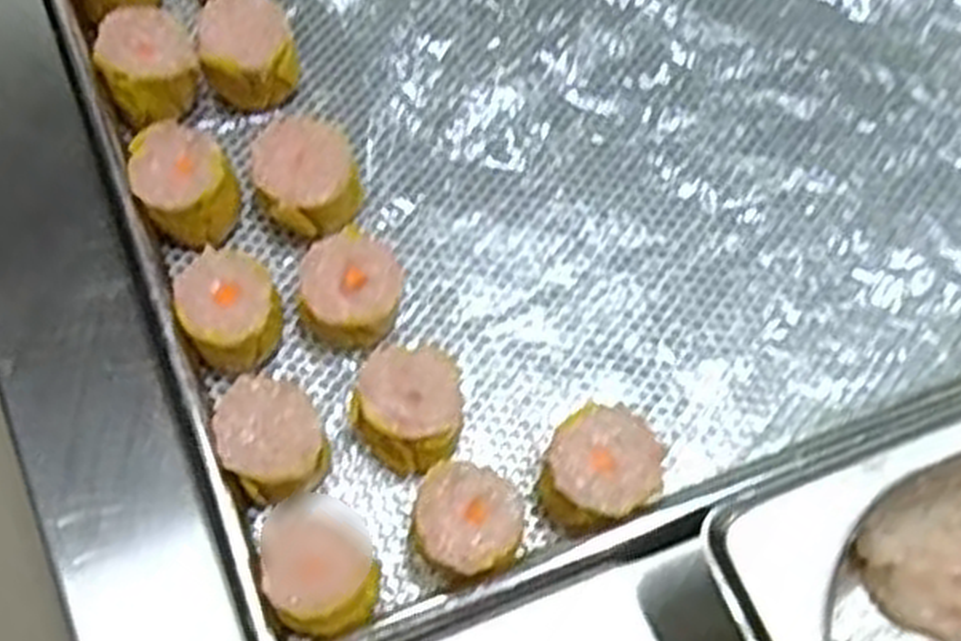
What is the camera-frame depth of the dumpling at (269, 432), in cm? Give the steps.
Opposite edges: (264, 374), (264, 507)
True size parallel to the image plane ≈ 4.5 cm
Size in pixels = 507 - 374 = 133 px
Focal length ≈ 1100 px
Depth = focal length * true size / size in pixels = 1100 * 4.5 / 133 = 37.2 cm
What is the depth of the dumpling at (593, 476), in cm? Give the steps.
Opposite edges: (596, 403), (596, 531)
True size parallel to the image plane ≈ 4.2 cm
Size in pixels = 531 - 403 = 128 px
Depth = focal length * true size / size in pixels = 1100 * 4.2 / 128 = 36.1 cm
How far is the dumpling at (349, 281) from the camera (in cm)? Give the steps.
Opposite edges: (348, 227), (348, 351)
True size parallel to the image plane ≈ 4.4 cm
Size in pixels = 351 - 227 = 124 px
Depth = focal length * true size / size in pixels = 1100 * 4.4 / 124 = 39.0 cm
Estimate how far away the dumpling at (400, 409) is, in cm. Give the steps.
Opposite edges: (406, 345), (406, 476)
True size parallel to the image plane ≈ 4.4 cm
Size in pixels = 476 - 345 = 131 px
Depth = focal length * true size / size in pixels = 1100 * 4.4 / 131 = 36.9 cm
